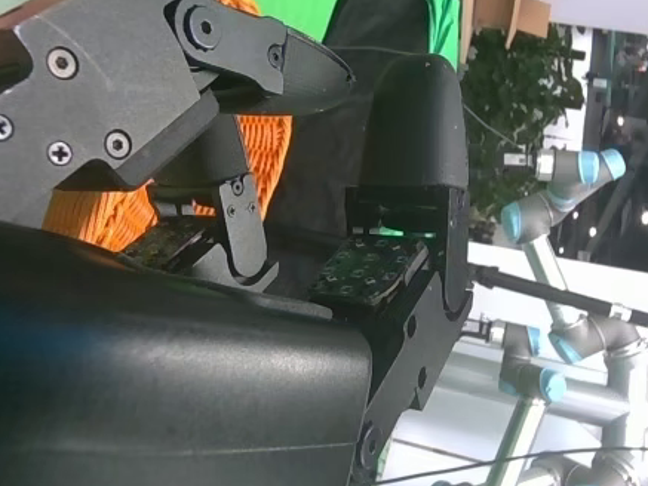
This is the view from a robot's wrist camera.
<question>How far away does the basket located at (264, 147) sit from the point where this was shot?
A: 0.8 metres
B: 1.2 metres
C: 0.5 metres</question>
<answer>C</answer>
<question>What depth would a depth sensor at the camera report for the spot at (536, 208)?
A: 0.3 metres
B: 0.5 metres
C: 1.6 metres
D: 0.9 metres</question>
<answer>C</answer>
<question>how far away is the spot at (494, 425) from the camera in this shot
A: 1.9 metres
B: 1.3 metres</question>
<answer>A</answer>
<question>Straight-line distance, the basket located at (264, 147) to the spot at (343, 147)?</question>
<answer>0.6 metres</answer>
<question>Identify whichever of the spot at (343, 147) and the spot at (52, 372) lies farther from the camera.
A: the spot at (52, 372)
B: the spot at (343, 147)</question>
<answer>B</answer>
